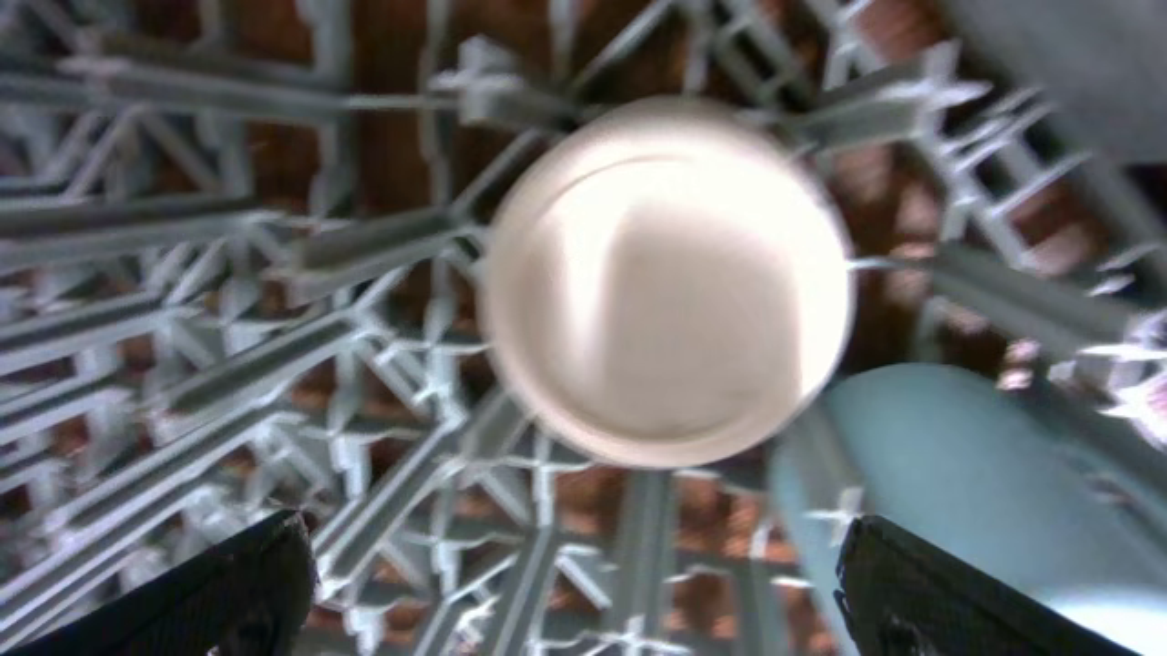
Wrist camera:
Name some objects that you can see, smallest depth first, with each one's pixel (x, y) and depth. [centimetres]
white cup: [666, 285]; 8.6 cm
light blue cup: [939, 452]; 13.1 cm

